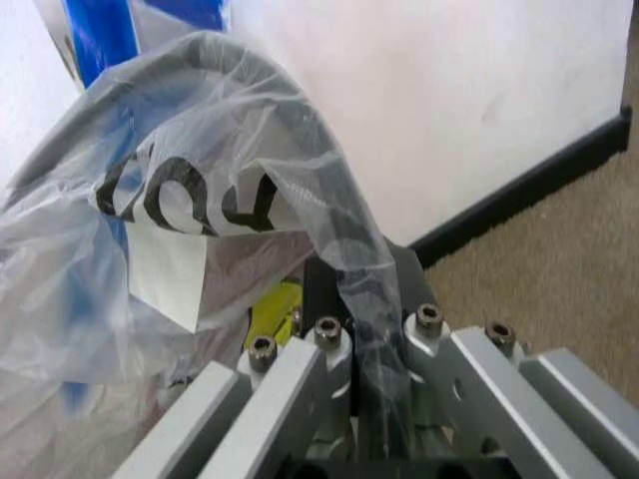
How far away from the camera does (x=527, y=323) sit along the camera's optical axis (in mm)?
429

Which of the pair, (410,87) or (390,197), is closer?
(410,87)

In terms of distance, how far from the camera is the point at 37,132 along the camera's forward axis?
351 mm

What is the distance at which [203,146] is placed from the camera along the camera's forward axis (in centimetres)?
10.4

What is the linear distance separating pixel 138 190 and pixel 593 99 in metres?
0.565

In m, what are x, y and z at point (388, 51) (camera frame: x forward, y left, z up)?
(0.368, -0.083, 0.163)

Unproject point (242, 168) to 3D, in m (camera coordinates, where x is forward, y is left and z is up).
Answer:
(0.102, 0.023, 0.017)

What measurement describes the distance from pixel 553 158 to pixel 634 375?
23.6 cm

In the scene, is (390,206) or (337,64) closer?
(337,64)

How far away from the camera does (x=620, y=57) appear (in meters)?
0.415

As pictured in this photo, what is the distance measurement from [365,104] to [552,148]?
29.5 centimetres

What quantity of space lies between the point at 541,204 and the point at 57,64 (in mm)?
641

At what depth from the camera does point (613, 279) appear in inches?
16.02

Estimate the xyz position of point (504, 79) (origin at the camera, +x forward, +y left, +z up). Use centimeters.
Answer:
(40.6, -23.8, 15.4)

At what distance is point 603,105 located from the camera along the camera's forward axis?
1.465 ft

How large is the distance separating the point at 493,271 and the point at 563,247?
0.306ft

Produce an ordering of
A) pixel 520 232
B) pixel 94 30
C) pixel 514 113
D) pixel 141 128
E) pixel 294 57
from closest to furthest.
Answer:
pixel 141 128 → pixel 94 30 → pixel 294 57 → pixel 514 113 → pixel 520 232

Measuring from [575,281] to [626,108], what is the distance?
0.208 m

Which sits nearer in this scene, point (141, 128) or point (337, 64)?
point (141, 128)

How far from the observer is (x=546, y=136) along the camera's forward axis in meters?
0.457

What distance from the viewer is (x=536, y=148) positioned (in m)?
0.463

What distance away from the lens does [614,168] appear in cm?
47.6

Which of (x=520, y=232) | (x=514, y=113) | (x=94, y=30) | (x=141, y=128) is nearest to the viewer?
(x=141, y=128)
